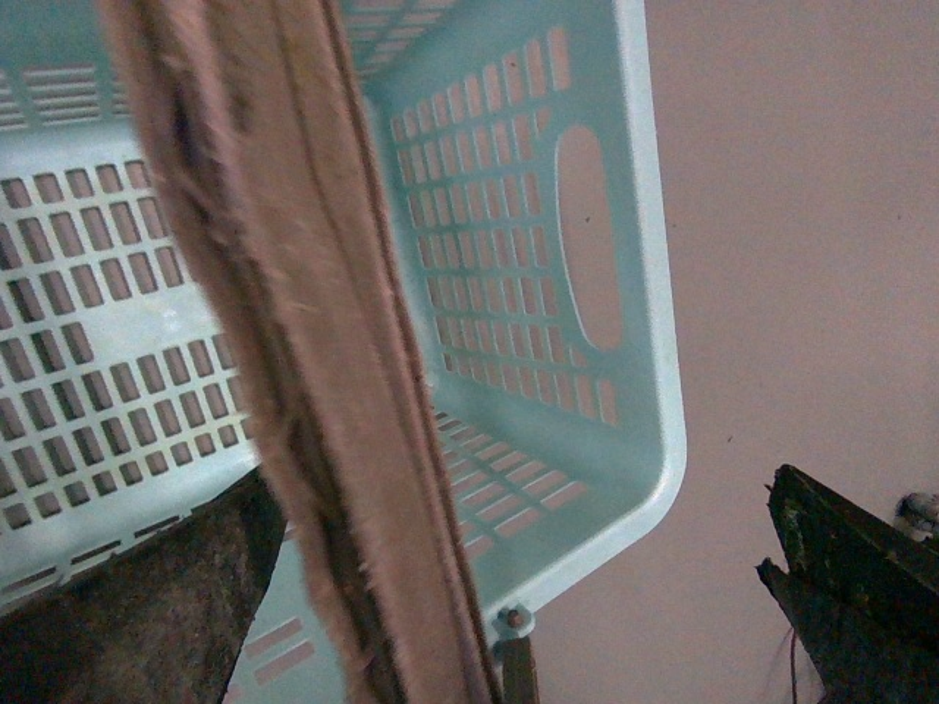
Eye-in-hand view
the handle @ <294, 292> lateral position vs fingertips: Left: 1.1 inches.
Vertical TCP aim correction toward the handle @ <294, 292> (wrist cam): Up.
